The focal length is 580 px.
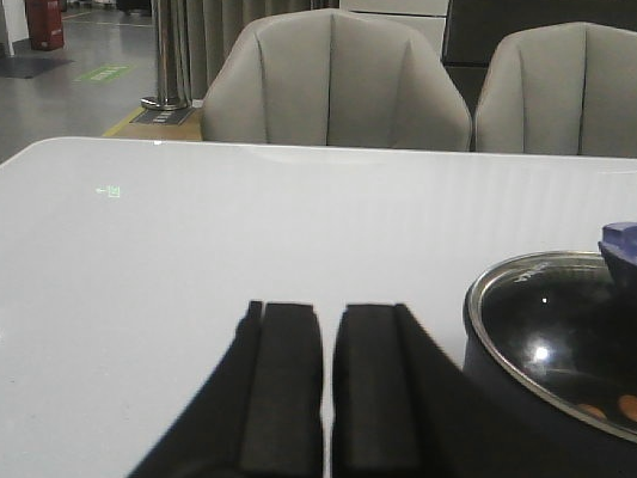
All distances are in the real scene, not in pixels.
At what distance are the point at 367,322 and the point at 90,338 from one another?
37.7cm

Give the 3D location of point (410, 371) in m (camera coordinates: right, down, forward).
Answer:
(0.014, 0.020, 0.091)

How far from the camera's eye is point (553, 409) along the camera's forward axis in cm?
26.3

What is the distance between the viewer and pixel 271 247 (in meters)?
0.576

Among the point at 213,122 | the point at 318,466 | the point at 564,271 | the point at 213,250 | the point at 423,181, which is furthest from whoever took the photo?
the point at 213,122

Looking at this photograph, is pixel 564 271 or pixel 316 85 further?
pixel 316 85

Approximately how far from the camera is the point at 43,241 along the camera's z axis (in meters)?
0.568

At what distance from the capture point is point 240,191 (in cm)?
70.5

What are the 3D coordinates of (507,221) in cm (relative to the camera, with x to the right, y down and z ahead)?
(21.3, -2.0, 65.7)

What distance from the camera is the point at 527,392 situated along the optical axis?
27.2 cm

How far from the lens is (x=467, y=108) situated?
3.386ft

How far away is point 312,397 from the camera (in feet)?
0.280

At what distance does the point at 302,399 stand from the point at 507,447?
28mm

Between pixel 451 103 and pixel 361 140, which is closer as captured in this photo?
pixel 451 103

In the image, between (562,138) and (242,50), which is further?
(562,138)

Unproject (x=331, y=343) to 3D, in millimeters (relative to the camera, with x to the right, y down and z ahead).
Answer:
(10, 77, 440)

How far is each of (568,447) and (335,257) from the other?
12.69 inches

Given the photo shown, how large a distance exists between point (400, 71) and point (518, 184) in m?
0.389

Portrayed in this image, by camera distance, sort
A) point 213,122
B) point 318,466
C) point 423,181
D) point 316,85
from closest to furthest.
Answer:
point 318,466
point 423,181
point 213,122
point 316,85

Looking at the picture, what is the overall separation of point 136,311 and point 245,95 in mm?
622

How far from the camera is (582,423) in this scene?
25.4 cm

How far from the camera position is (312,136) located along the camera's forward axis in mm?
1101

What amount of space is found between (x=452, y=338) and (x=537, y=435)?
0.387 meters
